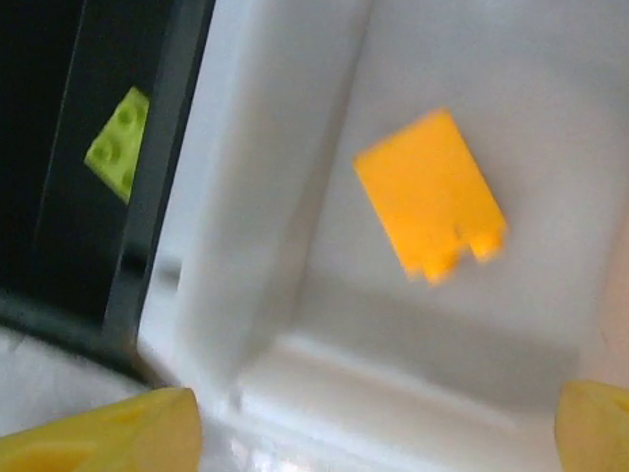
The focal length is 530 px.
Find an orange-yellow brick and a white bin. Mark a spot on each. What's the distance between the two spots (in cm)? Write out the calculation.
Orange-yellow brick: pixel (429, 195), depth ≈ 15.2 cm
White bin: pixel (274, 155), depth ≈ 14.3 cm
Gap in the image plane ≈ 4.4 cm
Depth gap = 15.2 − 14.3 = 0.9 cm
Distance = √(gap in the image plane² + depth gap²) = √(4.4² + 0.9²) = 4.5 cm
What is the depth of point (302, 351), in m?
0.19
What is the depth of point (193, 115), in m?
0.12
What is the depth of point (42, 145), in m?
0.21
